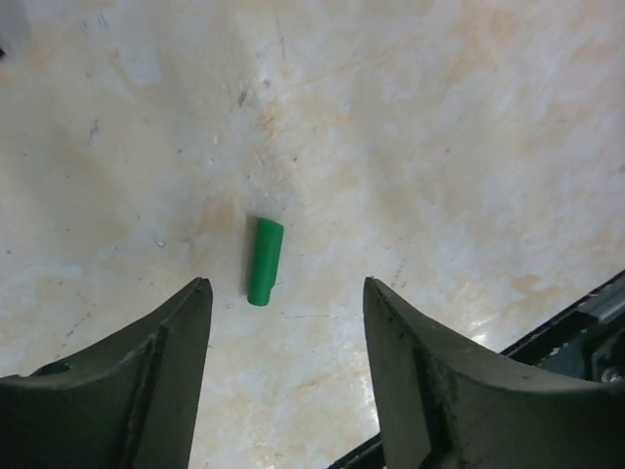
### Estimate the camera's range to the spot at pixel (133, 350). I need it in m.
Approx. 0.08 m

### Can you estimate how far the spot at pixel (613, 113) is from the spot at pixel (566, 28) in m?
Approx. 0.07 m

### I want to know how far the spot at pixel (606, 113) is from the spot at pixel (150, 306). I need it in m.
Approx. 0.30 m

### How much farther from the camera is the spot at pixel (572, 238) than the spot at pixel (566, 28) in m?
Approx. 0.05 m

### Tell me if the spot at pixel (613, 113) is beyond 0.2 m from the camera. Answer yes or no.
Yes

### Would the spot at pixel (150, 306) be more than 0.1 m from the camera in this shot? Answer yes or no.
Yes

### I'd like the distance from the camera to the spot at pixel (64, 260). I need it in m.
Approx. 0.17 m

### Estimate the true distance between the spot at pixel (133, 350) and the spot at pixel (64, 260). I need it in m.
Approx. 0.11 m

